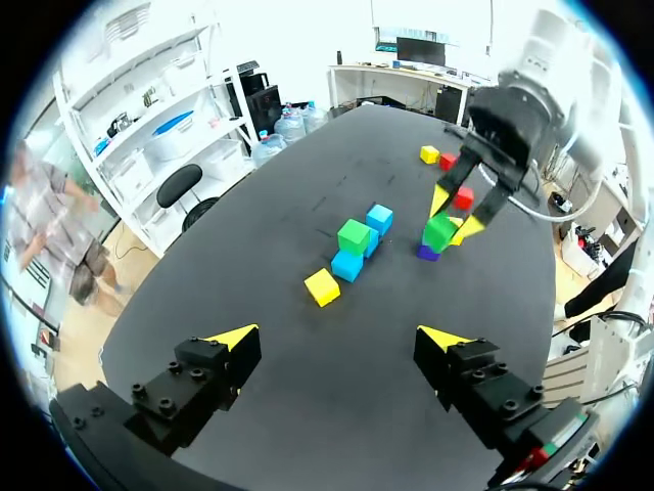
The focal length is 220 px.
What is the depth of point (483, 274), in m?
0.265
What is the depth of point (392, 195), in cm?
37.2
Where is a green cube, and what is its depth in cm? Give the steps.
Location: (353, 234)
Endpoints: (347, 252), (360, 223)
Span in pixels = √((360 − 347)² + (252 − 223)²) = 32 px
Actual span ≈ 3.8 cm
Depth = focal length × actual span ÷ span in pixels = 220 × 3.8 ÷ 32 = 26.1 cm
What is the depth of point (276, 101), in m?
1.479
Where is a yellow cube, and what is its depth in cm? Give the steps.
Location: (323, 288)
Endpoints: (314, 274), (331, 300)
Span in pixels = √((331 − 314)² + (300 − 274)²) = 31 px
Actual span ≈ 3.7 cm
Depth = focal length × actual span ÷ span in pixels = 220 × 3.7 ÷ 31 = 26.3 cm
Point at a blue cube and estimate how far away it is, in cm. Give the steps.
Location: (345, 265)
Endpoints: (340, 277), (352, 254)
Span in pixels = √((352 − 340)² + (277 − 254)²) = 26 px
Actual span ≈ 3.3 cm
Depth = focal length × actual span ÷ span in pixels = 220 × 3.3 ÷ 26 = 27.9 cm
